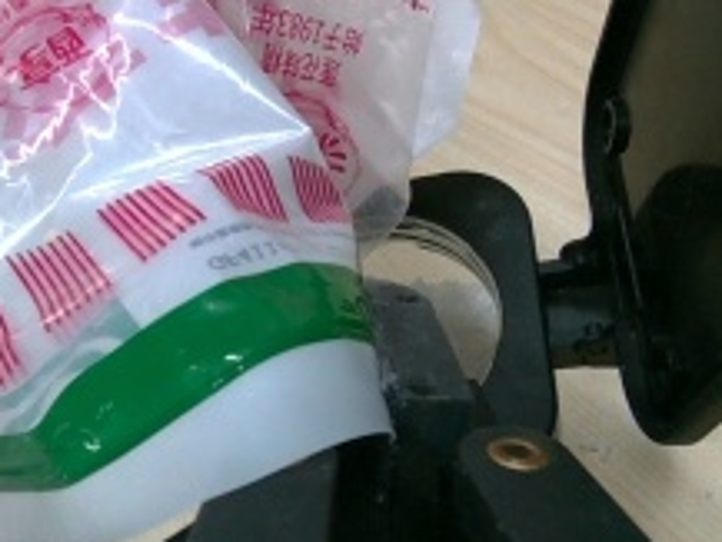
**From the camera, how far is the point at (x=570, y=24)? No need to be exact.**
Maybe 12 inches.

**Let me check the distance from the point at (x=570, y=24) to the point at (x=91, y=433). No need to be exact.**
That's roughly 11 inches.

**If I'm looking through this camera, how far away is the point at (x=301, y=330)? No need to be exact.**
The camera is 3 inches from the point at (x=301, y=330).

